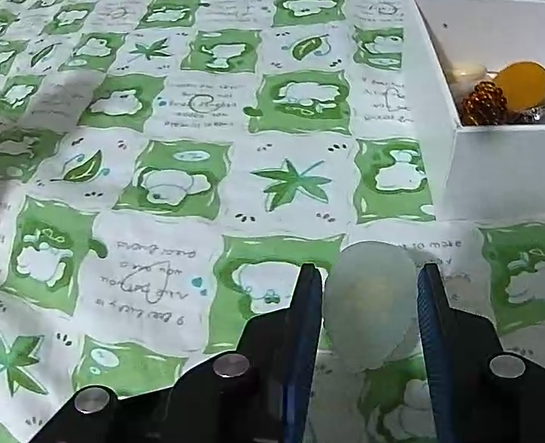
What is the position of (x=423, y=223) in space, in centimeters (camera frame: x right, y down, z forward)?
(5.6, 0.1, 16.6)

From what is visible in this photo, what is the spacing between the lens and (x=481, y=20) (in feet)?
0.623

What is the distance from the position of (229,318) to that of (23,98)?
19.7 cm

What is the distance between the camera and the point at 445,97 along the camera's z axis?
140 millimetres

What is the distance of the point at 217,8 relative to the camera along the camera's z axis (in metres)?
0.281

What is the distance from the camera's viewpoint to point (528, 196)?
15.2 cm

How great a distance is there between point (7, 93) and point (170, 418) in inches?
10.45

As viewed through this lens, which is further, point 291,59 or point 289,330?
point 291,59

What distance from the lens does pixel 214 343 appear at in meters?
0.147

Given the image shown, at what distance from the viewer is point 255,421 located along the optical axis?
0.075m

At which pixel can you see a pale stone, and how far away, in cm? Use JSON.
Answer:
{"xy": [368, 303], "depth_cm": 13.1}

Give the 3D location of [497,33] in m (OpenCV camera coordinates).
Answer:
(0.108, -0.091, 0.194)

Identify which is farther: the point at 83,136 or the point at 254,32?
the point at 254,32

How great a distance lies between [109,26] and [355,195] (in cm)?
22.2

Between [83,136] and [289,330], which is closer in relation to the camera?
[289,330]

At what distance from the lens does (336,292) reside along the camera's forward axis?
135mm

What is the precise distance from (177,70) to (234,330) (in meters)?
0.154

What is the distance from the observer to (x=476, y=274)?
0.149 meters
